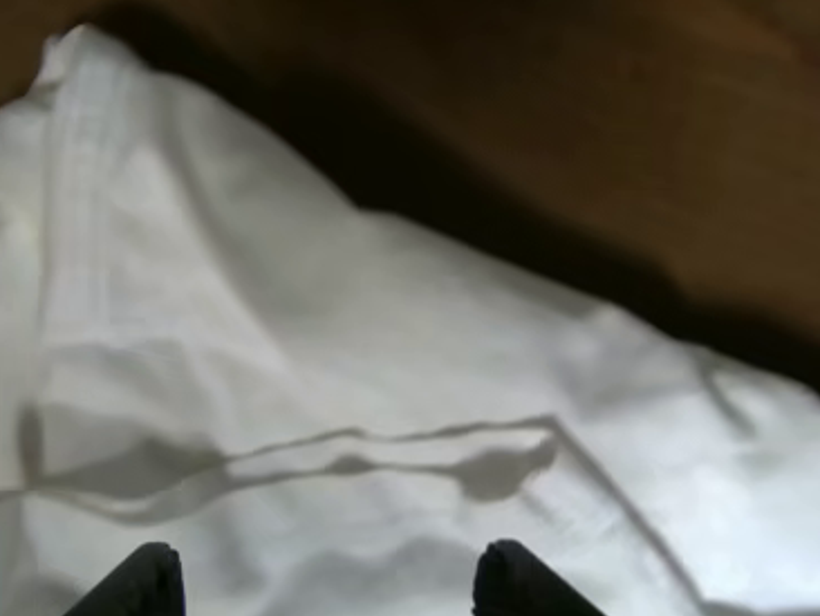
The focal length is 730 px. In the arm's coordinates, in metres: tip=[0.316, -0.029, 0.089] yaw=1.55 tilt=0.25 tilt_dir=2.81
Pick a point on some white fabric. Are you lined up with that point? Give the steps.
White fabric: at (312, 399)
Going straight down, the gripper lands at: (301, 386)
Offset right in the image ≈ 0.002 m
Offset up in the image ≈ -0.004 m
Image right, in the arm's axes = (cos(yaw), sin(yaw)) = (cos(1.55), sin(1.55)) = (0.021, 1.000)
Image up, in the arm's axes = (-sin(yaw), cos(yaw)) = (-1.000, 0.021)
Move = offset right · image right + offset up · image up = 0.002 · (0.021, 1.000) + (-0.004) · (-1.000, 0.021) = (0.004, 0.002) m
New position = tip + move = (0.316, -0.029) + (0.004, 0.002) = (0.320, -0.027) m
Length of the move = √(0.004² + 0.002²) = 0.004 m
Lined up (within 0.02 m)? 0.004 < 0.02, so yes
